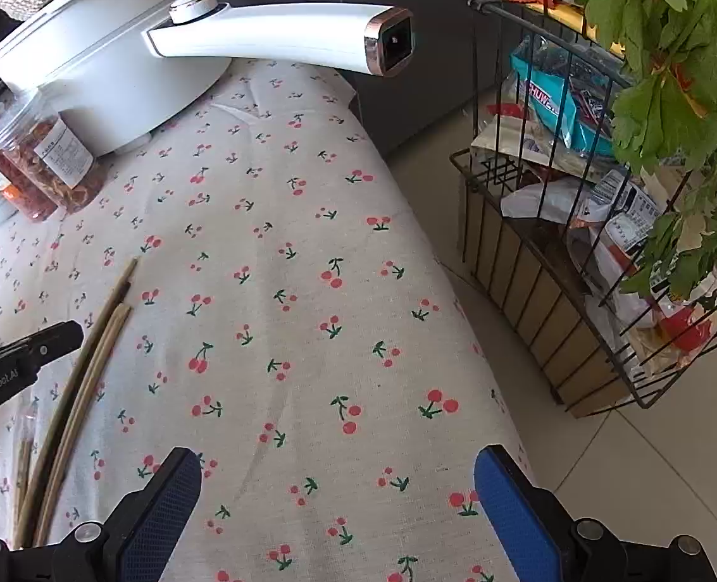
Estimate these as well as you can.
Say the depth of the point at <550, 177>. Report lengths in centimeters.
26.3 centimeters

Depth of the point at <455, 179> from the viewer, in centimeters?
65.1 centimeters

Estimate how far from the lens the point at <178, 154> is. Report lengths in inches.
11.6 inches

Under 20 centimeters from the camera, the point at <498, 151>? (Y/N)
N

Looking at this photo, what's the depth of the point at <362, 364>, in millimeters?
180 millimeters

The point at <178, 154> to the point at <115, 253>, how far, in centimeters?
10.3 centimeters

